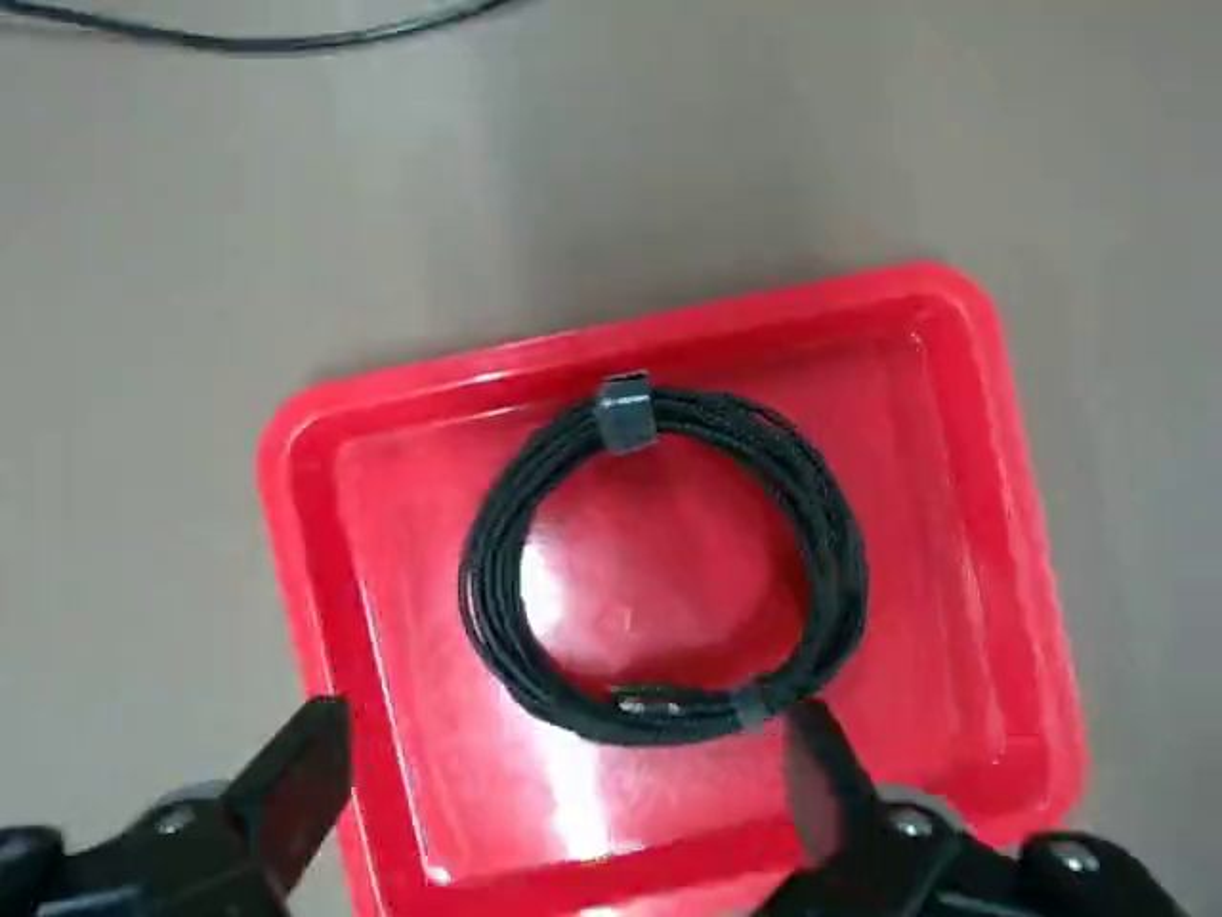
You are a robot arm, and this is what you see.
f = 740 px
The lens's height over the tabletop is 0.355 m.
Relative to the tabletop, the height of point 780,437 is 0.030 m.
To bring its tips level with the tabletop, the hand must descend 0.200 m.
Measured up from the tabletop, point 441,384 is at 0.031 m.
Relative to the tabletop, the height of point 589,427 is 0.021 m.
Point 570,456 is 0.018 m above the tabletop.
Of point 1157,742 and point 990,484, point 1157,742 is lower.
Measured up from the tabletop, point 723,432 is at 0.029 m.
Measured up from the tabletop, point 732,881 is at 0.027 m.
